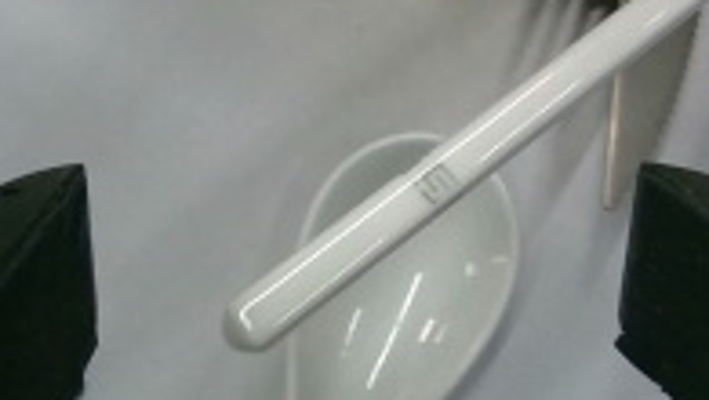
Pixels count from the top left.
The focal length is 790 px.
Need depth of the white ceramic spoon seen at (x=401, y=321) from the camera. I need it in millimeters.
approx. 160 millimeters

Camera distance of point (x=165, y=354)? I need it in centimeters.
approx. 16.5 centimeters

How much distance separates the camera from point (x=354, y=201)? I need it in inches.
approx. 6.3 inches

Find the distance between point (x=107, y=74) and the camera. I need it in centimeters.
approx. 18.5 centimeters

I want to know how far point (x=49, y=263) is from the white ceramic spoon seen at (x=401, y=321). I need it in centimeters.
approx. 9.0 centimeters

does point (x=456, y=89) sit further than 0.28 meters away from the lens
nope

